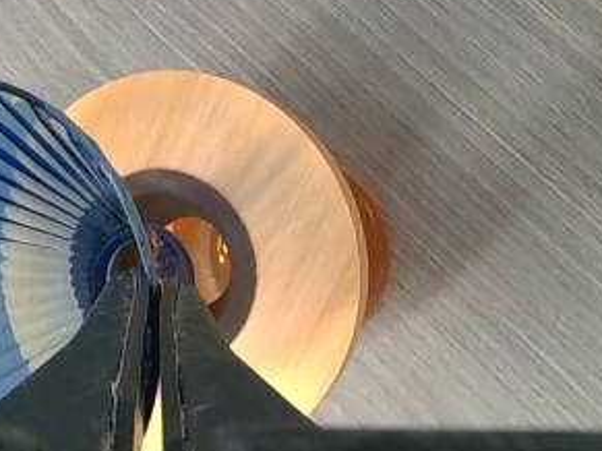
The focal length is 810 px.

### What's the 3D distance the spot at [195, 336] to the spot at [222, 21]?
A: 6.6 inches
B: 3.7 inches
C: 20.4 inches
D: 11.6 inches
D

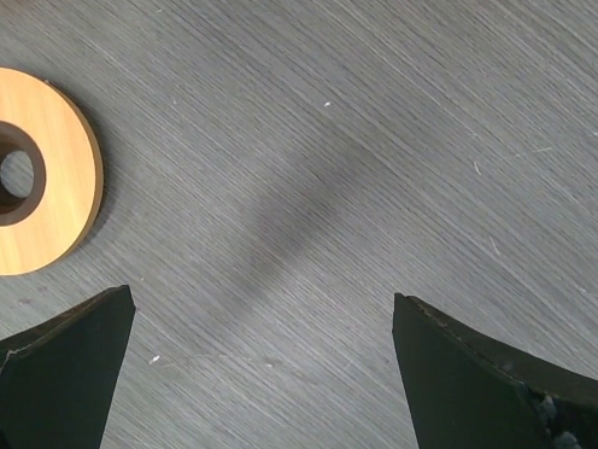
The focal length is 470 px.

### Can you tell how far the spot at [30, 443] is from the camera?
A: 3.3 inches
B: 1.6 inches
A

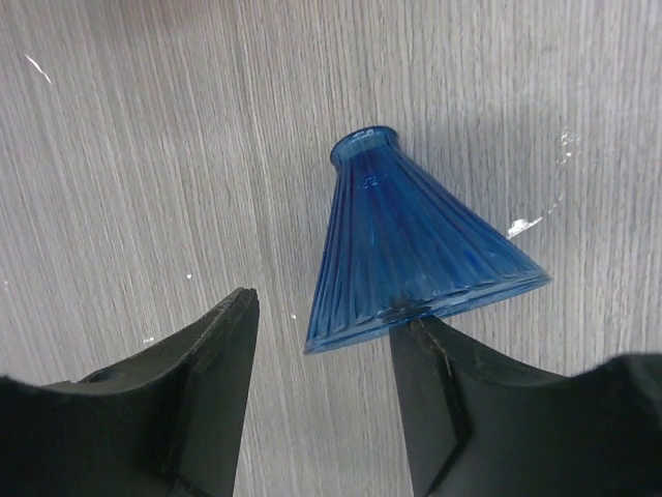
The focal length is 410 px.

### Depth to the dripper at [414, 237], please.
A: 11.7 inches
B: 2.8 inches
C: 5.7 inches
C

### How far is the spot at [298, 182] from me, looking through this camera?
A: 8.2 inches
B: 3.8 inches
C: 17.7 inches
A

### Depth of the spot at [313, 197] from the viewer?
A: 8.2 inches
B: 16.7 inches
A

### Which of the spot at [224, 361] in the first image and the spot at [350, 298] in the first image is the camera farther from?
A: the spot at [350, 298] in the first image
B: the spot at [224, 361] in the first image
A

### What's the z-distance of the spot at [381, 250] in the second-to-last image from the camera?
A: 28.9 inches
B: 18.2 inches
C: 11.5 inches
C

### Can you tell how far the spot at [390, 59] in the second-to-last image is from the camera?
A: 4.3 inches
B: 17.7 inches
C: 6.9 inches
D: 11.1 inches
D

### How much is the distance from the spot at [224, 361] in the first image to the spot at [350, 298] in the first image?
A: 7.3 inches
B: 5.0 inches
B

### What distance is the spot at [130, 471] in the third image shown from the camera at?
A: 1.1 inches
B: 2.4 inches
B

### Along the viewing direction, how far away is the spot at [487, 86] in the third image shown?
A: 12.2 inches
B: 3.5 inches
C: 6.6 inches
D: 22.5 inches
C

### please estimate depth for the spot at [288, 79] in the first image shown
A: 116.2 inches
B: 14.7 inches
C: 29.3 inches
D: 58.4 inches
B

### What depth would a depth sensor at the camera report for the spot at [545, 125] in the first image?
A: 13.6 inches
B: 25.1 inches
A

